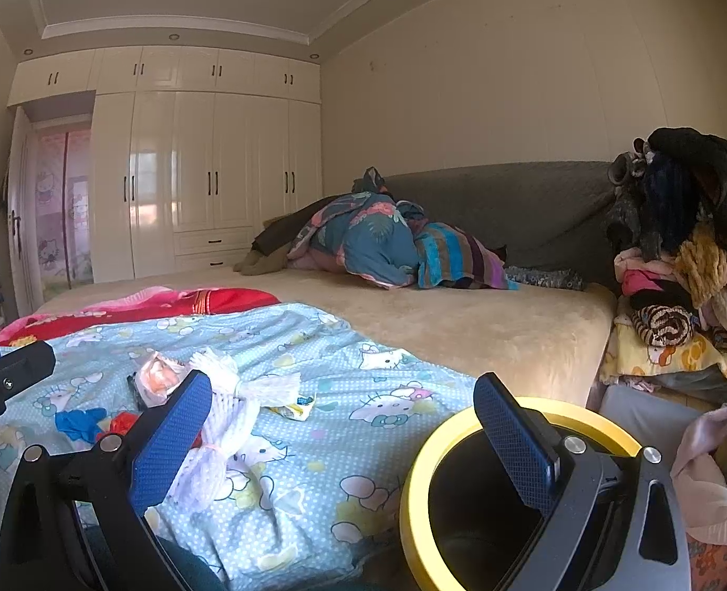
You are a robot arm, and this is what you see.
Question: Is the spot at pixel [93, 258] out past 1.1m from the camera? Answer yes or no.
Answer: Yes

Question: Is the spot at pixel [136, 314] out past 0.32m from the camera? Answer yes or no.
Answer: Yes

Question: Is the spot at pixel [418, 408] out past 0.2m from the camera? Answer yes or no.
Answer: Yes

Question: Is the spot at pixel [158, 210] out past 5m from the camera? Answer yes or no.
Answer: No

Question: Is the spot at pixel [202, 143] out past 4.4m from the camera? Answer yes or no.
Answer: No

